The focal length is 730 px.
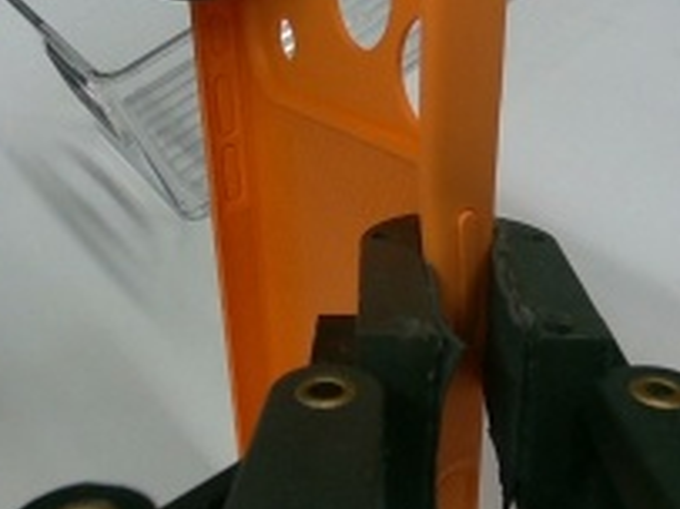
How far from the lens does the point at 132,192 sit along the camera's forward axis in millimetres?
308

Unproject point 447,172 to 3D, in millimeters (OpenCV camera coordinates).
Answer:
(12, -9, 77)

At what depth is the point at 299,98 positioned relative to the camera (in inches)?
4.64

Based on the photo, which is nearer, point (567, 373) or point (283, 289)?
point (567, 373)

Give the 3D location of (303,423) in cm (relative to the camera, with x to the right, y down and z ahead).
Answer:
(-0.3, 1.4, 6.2)

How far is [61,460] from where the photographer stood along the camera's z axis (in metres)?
0.240

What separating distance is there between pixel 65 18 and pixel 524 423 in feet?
0.966

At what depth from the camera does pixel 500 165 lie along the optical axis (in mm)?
273

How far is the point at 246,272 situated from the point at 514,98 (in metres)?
0.181

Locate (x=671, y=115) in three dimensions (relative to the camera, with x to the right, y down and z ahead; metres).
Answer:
(0.127, -0.053, 0.269)

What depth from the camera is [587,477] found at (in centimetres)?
7.3

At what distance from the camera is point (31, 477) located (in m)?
0.238

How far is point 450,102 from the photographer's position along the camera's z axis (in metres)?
0.074

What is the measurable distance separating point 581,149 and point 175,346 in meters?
0.164

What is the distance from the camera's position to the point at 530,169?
10.60 inches

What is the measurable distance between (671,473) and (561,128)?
239mm

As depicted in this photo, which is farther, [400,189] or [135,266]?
[135,266]

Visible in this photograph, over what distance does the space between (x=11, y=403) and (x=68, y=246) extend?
0.067m

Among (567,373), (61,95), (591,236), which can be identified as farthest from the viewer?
(61,95)

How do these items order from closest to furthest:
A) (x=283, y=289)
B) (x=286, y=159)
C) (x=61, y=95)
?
1. (x=286, y=159)
2. (x=283, y=289)
3. (x=61, y=95)

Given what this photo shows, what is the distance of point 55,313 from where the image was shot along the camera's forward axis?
0.911ft

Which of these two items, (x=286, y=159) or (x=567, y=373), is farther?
(x=286, y=159)
